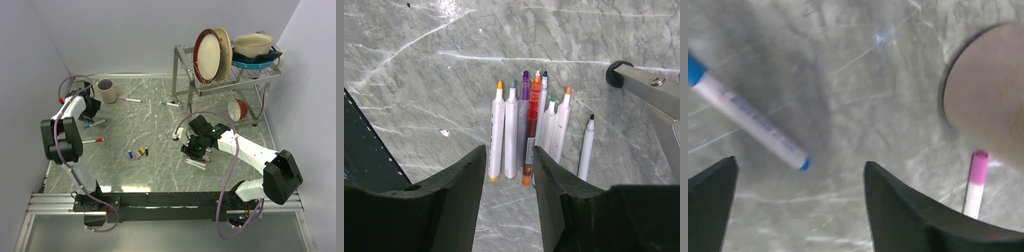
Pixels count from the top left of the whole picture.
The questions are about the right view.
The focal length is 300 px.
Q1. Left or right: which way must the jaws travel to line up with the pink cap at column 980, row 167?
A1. Right

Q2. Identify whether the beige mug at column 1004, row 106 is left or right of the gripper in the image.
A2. Right

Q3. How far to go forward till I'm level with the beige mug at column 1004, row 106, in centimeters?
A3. 3.7 centimeters

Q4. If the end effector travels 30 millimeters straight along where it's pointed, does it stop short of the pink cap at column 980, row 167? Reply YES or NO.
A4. YES

